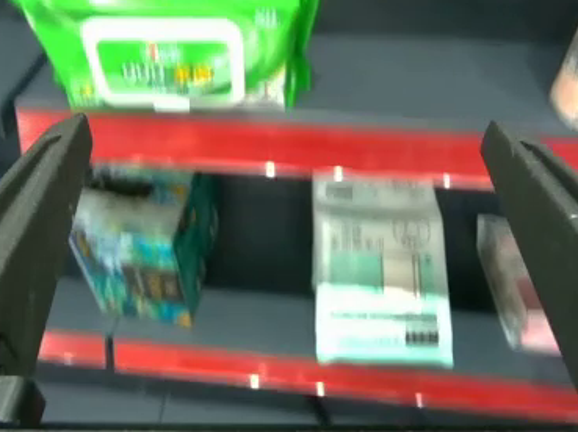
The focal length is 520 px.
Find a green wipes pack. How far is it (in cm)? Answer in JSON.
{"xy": [174, 35], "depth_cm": 35.2}
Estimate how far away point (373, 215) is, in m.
0.720
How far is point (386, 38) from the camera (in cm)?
49.5
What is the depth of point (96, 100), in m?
0.397
